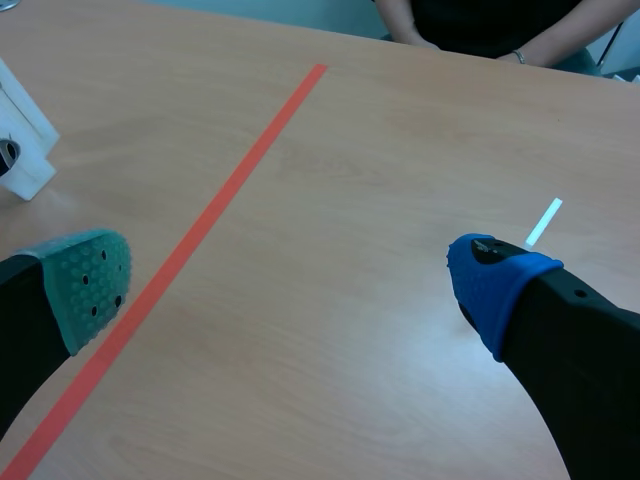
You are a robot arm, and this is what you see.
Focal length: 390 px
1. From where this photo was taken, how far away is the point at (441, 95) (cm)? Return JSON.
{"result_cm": 53}
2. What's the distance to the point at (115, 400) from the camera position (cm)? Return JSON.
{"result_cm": 31}
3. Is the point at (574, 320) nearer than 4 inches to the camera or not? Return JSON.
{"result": true}
